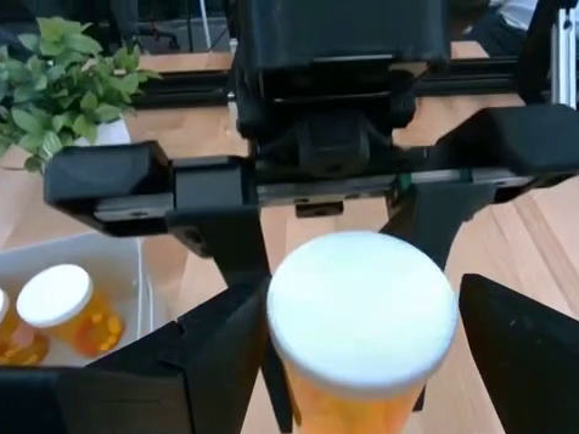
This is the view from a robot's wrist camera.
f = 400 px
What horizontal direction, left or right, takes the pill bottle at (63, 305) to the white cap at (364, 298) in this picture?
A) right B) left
A) right
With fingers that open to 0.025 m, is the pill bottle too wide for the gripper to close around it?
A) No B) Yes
B) Yes
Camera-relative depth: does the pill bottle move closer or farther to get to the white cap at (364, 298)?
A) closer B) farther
A) closer
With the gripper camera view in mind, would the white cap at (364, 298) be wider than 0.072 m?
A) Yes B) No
B) No
